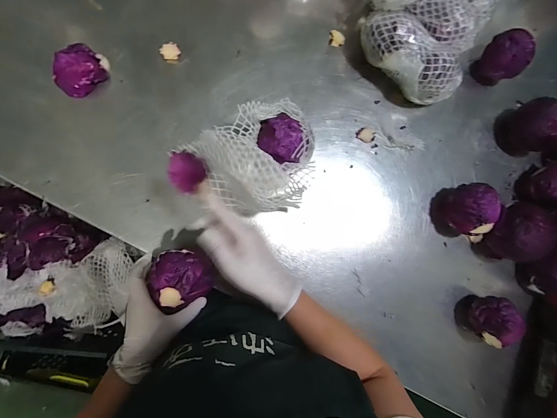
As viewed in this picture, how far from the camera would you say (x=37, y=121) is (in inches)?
17.74

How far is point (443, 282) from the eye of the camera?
53.5cm

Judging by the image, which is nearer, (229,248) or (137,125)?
(229,248)

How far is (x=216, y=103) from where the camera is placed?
0.498 metres

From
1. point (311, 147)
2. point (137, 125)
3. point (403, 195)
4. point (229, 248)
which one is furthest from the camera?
point (403, 195)

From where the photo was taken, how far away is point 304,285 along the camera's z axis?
1.635ft

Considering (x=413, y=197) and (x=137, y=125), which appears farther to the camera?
(x=413, y=197)

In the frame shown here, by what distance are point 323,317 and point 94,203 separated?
385 millimetres

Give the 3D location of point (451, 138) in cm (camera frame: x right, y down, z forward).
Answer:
(34.4, -14.1, 54.2)

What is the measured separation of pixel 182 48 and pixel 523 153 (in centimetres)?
70.5

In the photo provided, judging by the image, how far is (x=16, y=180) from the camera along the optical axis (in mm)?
441

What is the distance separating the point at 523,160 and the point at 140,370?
2.566 ft

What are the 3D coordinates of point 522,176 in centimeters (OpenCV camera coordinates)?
(50.5, -6.7, 55.4)

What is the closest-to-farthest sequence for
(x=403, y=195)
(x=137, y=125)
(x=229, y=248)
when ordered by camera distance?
(x=229, y=248) → (x=137, y=125) → (x=403, y=195)

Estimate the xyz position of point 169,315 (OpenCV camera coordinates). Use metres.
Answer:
(-0.145, 0.143, 0.383)

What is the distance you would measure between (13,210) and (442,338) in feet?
3.277

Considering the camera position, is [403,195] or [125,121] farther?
[403,195]

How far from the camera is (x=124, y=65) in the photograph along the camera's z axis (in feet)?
1.574

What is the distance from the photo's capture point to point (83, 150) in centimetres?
45.9

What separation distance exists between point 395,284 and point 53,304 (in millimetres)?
717

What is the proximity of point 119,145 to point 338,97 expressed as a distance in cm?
39.4

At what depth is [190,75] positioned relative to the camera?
0.499 m

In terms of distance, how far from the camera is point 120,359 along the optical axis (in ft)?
1.183
